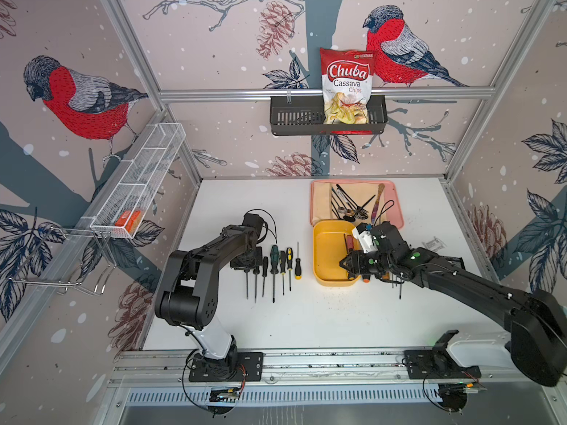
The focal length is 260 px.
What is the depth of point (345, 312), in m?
0.847
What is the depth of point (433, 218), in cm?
108.4
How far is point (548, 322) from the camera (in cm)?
45.4
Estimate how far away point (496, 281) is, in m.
0.960
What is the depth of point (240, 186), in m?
1.204
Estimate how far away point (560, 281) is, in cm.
73.0
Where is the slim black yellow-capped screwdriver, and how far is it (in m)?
(298, 276), 0.906 m
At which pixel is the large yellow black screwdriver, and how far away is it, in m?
(290, 265), 0.943 m
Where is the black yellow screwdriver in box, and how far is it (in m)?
(283, 270), 0.929 m
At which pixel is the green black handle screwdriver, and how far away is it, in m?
(274, 271), 0.918 m
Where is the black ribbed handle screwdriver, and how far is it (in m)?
(264, 274), 0.924 m
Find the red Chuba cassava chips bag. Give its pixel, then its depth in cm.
(350, 104), 86.9 cm
